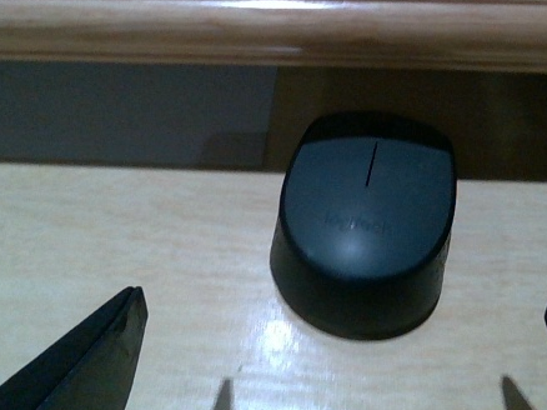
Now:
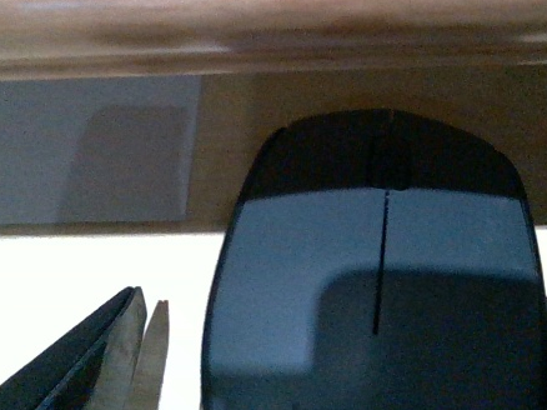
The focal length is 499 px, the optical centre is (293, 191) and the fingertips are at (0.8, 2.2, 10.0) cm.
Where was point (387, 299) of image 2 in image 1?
[373, 176]
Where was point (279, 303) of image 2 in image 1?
[320, 177]
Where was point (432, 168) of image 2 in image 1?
[403, 132]
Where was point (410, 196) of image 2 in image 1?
[389, 142]
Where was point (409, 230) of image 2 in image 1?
[387, 154]
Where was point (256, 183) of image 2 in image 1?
[308, 137]
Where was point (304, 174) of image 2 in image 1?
[333, 132]
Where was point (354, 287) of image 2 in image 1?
[357, 171]
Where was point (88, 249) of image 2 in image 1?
[210, 178]
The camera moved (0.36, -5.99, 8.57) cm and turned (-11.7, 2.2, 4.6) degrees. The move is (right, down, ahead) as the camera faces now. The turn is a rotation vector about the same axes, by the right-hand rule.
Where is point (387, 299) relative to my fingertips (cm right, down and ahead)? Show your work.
Match in image 1: (373, 176)
Lens distortion: small
Corrected for the turn = (373, 176) rotated by (11.7, -2.2, -4.6) degrees = (350, 67)
Shift in y = 67 - 299 = -232 px
Pixels from centre = 67 - 191 = -124 px
Depth = (focal length * move down - pixels from centre * move ahead) / shift = (499 * (-5.99) - (-124) * 8.57) / (-232) = (-2989.01 - (-1062.68)) / (-232) = -1926.33 / (-232) = 8.3 cm
Right of the camera = (x - centre x) * depth / focal length = (387 - 293) * 8.3 / 499 = 1.6 cm
Down from the camera = (y - centre y) * depth / focal length = (299 - 191) * 8.3 / 499 = 1.8 cm
From the fingertips = (right, down, depth) - fingertips = (1.6, 1.8, 8.3) - (0.8, 2.2, 10.0) = (0.8, -0.4, -1.7) cm
Would the fingertips close on that exact spot? maybe
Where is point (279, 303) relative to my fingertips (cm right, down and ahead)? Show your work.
Match in image 1: (320, 177)
Lens distortion: small
Corrected for the turn = (320, 177) rotated by (11.7, -2.2, -4.6) degrees = (296, 72)
Shift in y = 72 - 303 = -231 px
Pixels from centre = 72 - 191 = -119 px
Depth = (focal length * move down - pixels from centre * move ahead) / shift = (499 * (-5.99) - (-119) * 8.57) / (-231) = (-2989.01 - (-1019.83)) / (-231) = -1969.18 / (-231) = 8.5 cm
Right of the camera = (x - centre x) * depth / focal length = (279 - 293) * 8.5 / 499 = -0.2 cm
Down from the camera = (y - centre y) * depth / focal length = (303 - 191) * 8.5 / 499 = 1.9 cm
From the fingertips = (right, down, depth) - fingertips = (-0.2, 1.9, 8.5) - (0.8, 2.2, 10.0) = (-1.0, -0.3, -1.5) cm
Would the fingertips close on that exact spot? maybe
